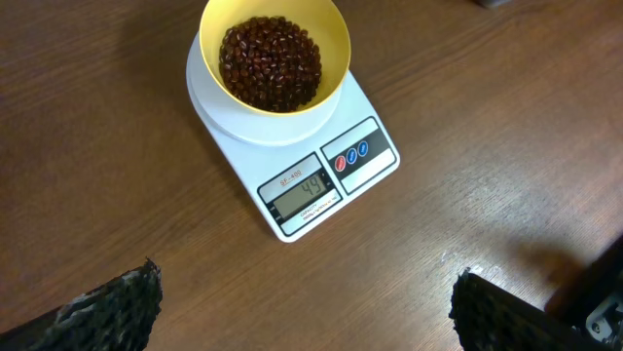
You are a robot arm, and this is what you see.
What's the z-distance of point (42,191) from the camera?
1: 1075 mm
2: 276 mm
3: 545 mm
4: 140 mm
2: 276 mm

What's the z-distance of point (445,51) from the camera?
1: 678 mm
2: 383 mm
2: 383 mm

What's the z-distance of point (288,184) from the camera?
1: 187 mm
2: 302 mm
2: 302 mm

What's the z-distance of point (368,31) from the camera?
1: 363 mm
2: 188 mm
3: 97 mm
1: 363 mm

